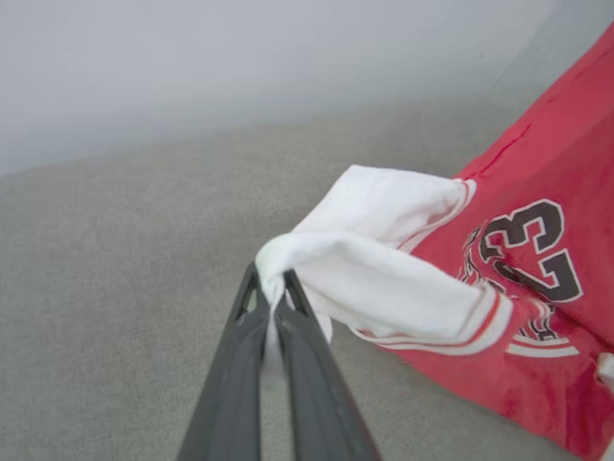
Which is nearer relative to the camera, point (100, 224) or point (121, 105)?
point (100, 224)

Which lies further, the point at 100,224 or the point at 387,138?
the point at 387,138

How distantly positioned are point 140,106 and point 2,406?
1.294 ft

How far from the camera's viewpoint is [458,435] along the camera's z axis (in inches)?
9.99

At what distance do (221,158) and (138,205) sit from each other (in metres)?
0.102

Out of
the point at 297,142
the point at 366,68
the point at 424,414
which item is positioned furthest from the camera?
the point at 366,68

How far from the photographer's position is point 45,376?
0.221 m

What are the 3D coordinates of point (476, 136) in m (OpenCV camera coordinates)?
(0.215, -0.122, 0.422)

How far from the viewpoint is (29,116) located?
0.394 metres

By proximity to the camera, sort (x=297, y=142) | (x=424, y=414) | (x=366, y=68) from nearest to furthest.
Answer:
(x=424, y=414)
(x=297, y=142)
(x=366, y=68)

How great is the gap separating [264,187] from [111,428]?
0.240 m

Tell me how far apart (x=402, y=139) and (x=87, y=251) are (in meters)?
0.367

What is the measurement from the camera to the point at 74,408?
21.5 cm

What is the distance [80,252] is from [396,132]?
373 millimetres

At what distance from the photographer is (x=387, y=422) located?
0.247 metres

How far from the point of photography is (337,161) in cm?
36.2

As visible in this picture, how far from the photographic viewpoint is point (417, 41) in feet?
1.609

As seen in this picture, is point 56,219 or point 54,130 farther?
point 54,130

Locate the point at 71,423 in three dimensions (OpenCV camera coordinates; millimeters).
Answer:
(-169, 141, 211)

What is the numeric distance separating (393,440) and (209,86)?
1.539 ft

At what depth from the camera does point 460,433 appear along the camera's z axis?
25.4cm

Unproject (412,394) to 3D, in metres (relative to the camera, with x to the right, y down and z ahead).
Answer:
(0.081, 0.127, 0.259)

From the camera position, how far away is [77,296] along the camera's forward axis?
0.820ft
